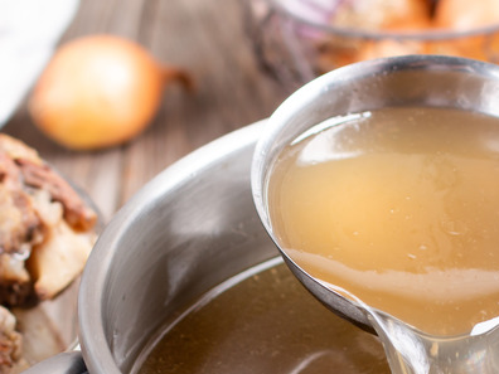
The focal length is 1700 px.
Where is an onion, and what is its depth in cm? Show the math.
Pixel: (98, 92)
Edge pixels: (30, 115), (183, 72)
Size in pixels = sqrt((183 - 30)^2 + (115 - 72)^2) = 159 px
True size ≈ 6.7 cm
Depth = focal length * true size / size in pixels = 1700 * 6.7 / 159 = 71.6 cm
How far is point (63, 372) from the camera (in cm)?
45.3
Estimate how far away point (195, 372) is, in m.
0.535
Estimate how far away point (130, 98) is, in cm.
72.6
